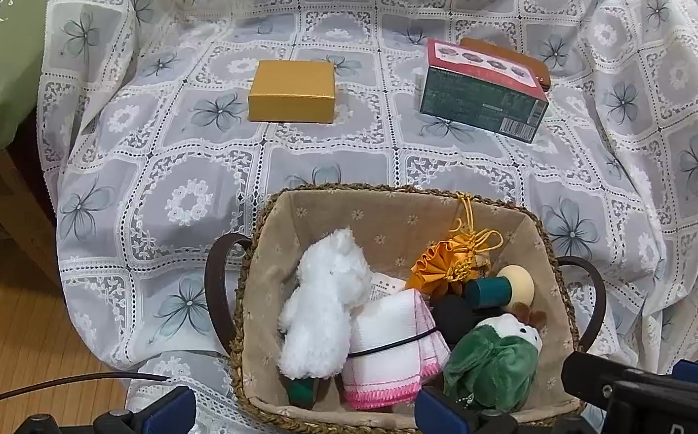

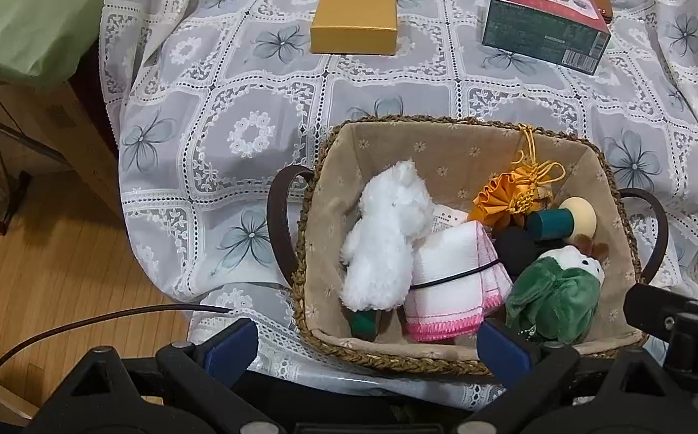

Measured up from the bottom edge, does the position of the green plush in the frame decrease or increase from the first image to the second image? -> increase
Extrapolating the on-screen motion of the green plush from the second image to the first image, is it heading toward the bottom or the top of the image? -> the bottom
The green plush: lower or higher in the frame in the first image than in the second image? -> lower
